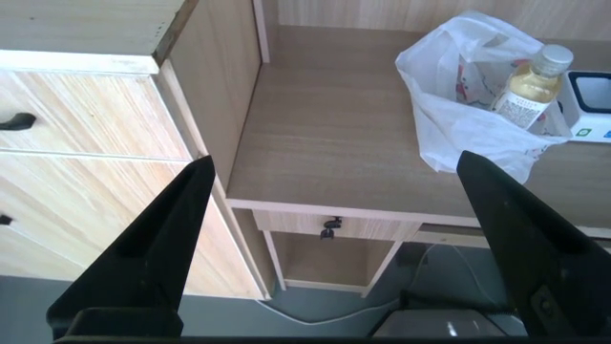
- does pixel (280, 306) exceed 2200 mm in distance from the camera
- no
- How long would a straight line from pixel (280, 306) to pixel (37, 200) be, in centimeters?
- roughly 74 cm
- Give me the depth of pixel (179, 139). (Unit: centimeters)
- Around 34 cm.
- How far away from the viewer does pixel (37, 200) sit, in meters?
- Depth: 0.51 m.
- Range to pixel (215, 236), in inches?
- It's 22 in away.
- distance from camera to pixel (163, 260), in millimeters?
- Approximately 89 mm.
